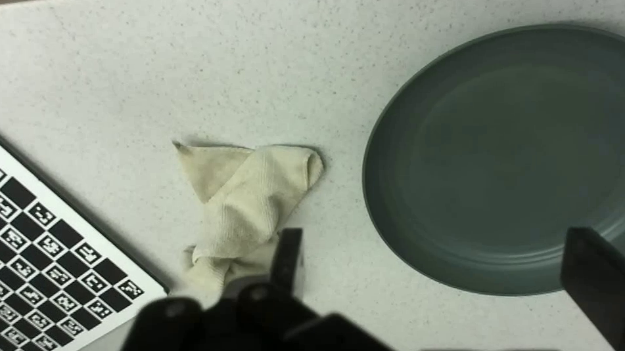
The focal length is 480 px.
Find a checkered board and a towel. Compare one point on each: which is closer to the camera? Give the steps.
Checkered board: pixel (14, 240), depth ~ 52.4 cm
Towel: pixel (246, 208), depth ~ 43.0 cm
Comparison: 43.0 < 52.4
Closer: towel
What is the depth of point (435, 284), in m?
0.499
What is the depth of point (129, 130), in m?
0.443
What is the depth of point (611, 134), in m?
0.382
